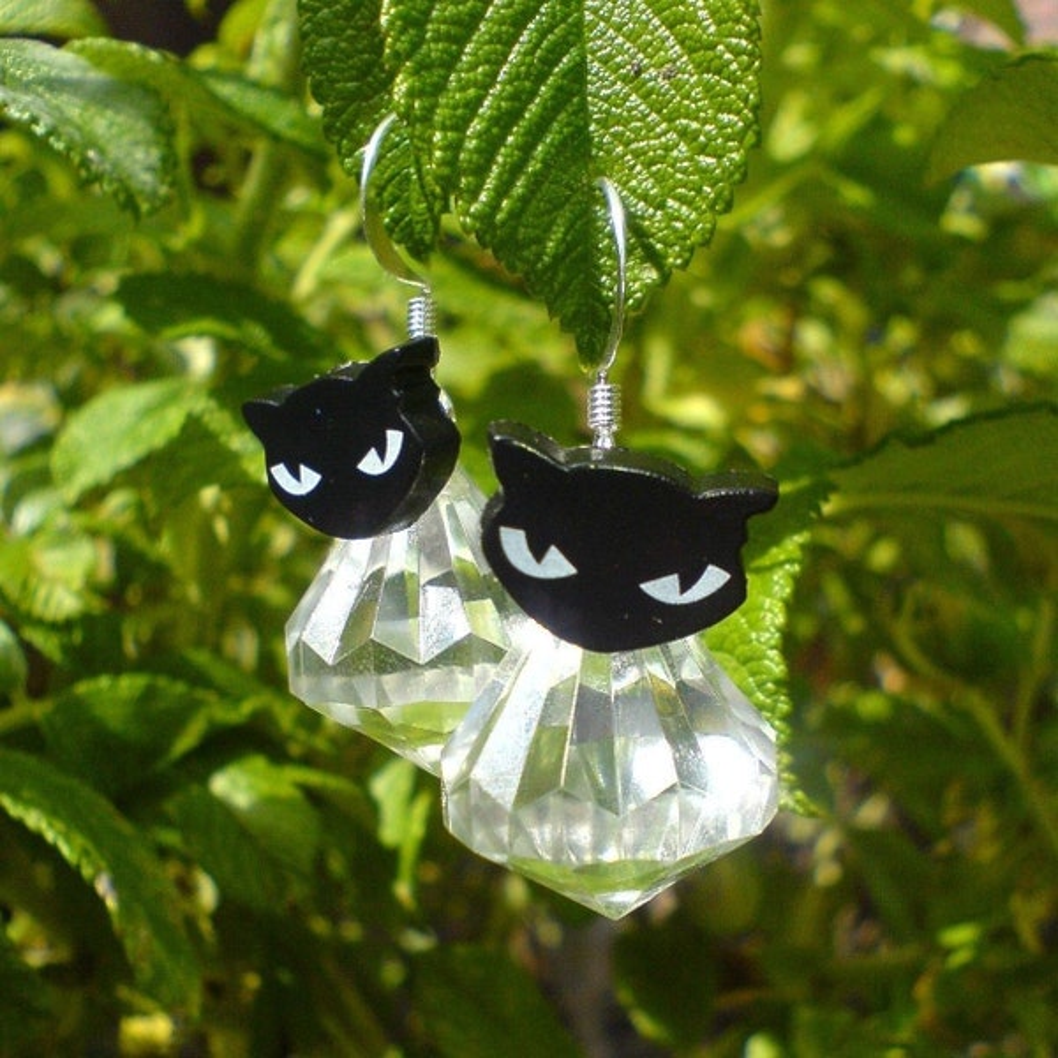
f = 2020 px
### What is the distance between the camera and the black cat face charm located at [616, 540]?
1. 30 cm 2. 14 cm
2

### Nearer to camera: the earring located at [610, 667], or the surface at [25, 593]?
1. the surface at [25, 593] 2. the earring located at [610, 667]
2

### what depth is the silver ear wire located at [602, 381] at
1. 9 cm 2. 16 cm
2

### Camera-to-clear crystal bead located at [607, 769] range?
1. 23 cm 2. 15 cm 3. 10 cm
2

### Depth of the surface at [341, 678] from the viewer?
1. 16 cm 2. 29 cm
1

